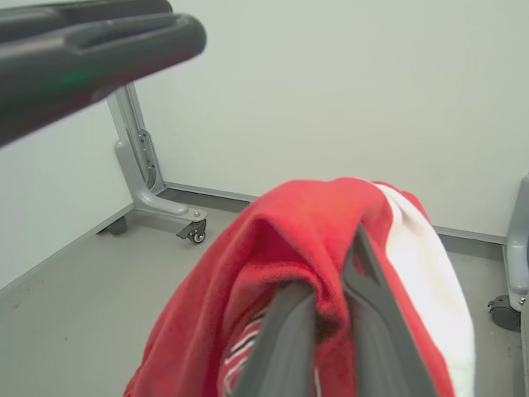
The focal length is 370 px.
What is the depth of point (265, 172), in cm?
94.7
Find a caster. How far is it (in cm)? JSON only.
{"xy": [506, 316], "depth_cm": 67.9}
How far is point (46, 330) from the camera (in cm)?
72.9
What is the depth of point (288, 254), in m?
0.088
